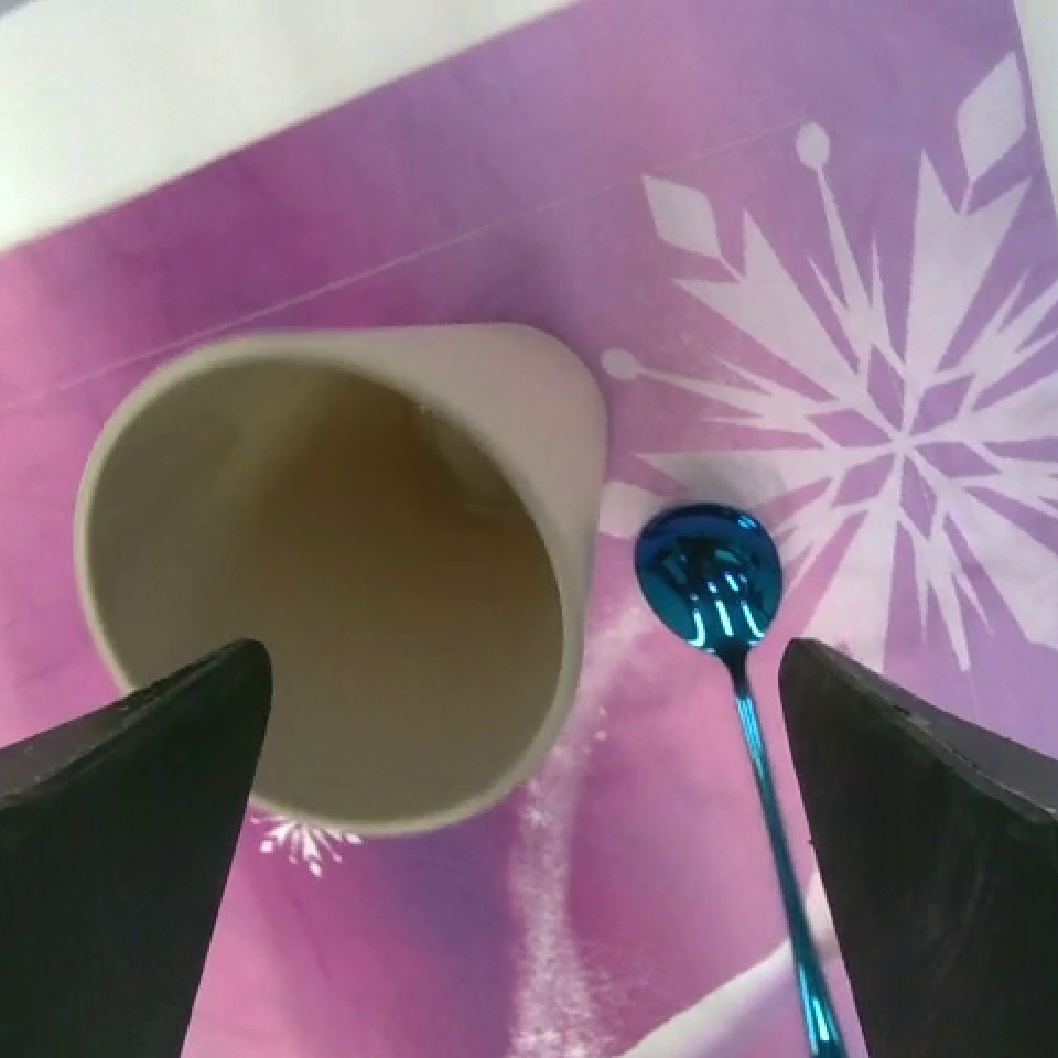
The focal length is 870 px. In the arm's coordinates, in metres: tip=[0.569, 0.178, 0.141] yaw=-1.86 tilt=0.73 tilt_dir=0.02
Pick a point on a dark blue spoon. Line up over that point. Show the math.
Dark blue spoon: at (704, 560)
Where the gripper would land: (623, 541)
Offset right in the image ≈ 0.025 m
Offset up in the image ≈ 0.000 m
Image right, in the arm's axes = (cos(yaw), sin(yaw)) = (cos(-1.86), sin(-1.86)) = (-0.285, -0.958)
Image up, in the arm's axes = (-sin(yaw), cos(yaw)) = (0.958, -0.285)
Move = offset right · image right + offset up · image up = 0.025 · (-0.285, -0.958) + 0.000 · (0.958, -0.285) = (-0.007, -0.024) m
Target = tip + move = (0.569, 0.178) + (-0.007, -0.024) = (0.562, 0.154) m
Length of the move = √((-0.007)² + (-0.024)²) = 0.025 m
Lined up to begin with (within 0.02 m)? 0.025 ≥ 0.02, so no
